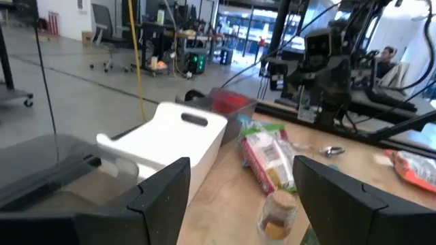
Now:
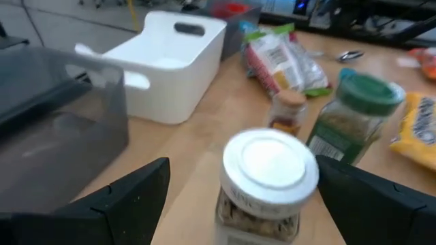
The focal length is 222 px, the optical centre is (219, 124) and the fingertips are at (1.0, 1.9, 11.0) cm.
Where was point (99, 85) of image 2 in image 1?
[109, 172]
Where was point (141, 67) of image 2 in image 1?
[153, 163]
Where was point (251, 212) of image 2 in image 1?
out of view
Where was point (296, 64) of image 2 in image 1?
[286, 162]
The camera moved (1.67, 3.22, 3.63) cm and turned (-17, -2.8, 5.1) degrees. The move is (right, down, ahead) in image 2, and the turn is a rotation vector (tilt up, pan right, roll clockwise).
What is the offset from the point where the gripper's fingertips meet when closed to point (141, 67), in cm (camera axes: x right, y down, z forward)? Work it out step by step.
Same point in image 1: (153, 163)
Lens distortion: small
Corrected for the turn = (153, 163) rotated by (17, 2.8, -5.1) degrees = (166, 102)
Parallax in y = 102 − 67 = 35 px
Pixels from centre = 102 − 124 = -22 px
Depth = (focal length × move down − pixels from centre × move ahead) / parallax = (222 × 3.22 − (-22) × 3.63) / 35 = (714.84 − (-79.86)) / 35 = 794.7 / 35 = 22.7 cm
Right of the camera ≈ -8.1 cm
Down from the camera ≈ -6.0 cm
From the fingertips = (right, down, depth) − fingertips = (-8.1, -6.0, 22.7) − (1.0, 1.9, 11.0) = (-9.1, -7.9, 11.7) cm
Would the fingertips close on that exact spot? no
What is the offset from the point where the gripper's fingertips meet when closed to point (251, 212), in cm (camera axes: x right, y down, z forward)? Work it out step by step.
Same point in image 1: out of view, so can't triangulate
Depth ≈ 9.2 cm
Right of the camera = (x − centre x) × depth / focal length = (251 − 219) × 9.2 / 222 = 1.3 cm
Down from the camera = (y − centre y) × depth / focal length = (212 − 124) × 9.2 / 222 = 3.6 cm
From the fingertips = (right, down, depth) − fingertips = (1.3, 3.6, 9.2) − (1.0, 1.9, 11.0) = (0.3, 1.7, -1.8) cm
Would the fingertips close on that exact spot? maybe
